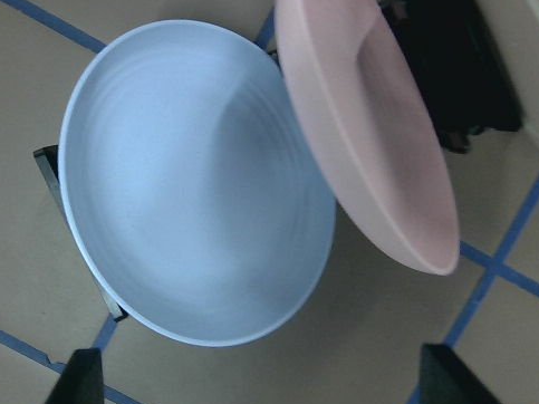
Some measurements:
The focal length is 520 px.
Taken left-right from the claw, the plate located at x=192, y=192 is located 3.1 centimeters left.
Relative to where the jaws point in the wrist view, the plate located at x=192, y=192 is 2.0 centimeters up.
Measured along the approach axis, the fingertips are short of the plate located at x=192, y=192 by 20.2 centimeters.
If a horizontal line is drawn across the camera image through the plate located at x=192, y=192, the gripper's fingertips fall below it.
